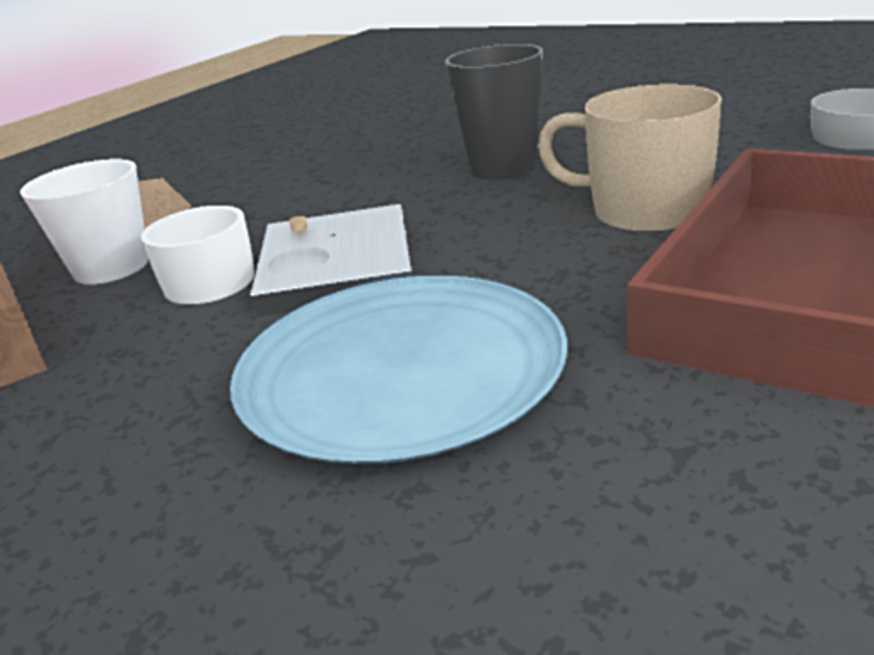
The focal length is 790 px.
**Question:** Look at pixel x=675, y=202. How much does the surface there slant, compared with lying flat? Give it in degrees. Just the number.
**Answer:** 83

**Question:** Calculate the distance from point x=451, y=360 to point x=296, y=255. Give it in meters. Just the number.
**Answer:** 0.188

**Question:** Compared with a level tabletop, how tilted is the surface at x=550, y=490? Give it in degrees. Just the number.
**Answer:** 0

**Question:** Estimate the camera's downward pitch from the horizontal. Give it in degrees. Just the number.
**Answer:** 30

